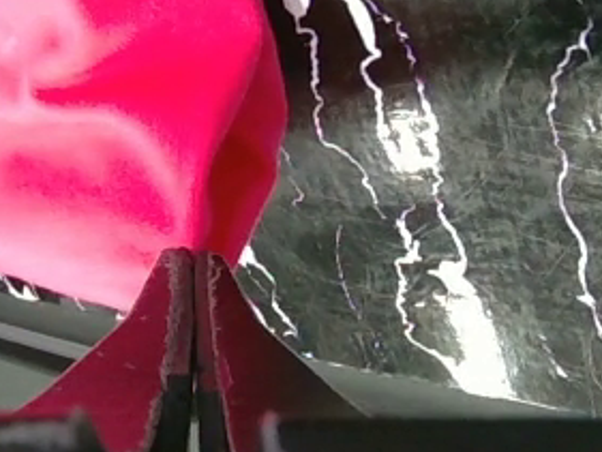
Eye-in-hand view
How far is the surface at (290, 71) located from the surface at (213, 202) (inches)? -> The segment joining the surface at (290, 71) and the surface at (213, 202) has a length of 1.4 inches.
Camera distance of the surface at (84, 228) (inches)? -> The camera is separated from the surface at (84, 228) by 8.4 inches.
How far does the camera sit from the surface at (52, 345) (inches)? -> From where the picture was taken, the surface at (52, 345) is about 14.3 inches away.
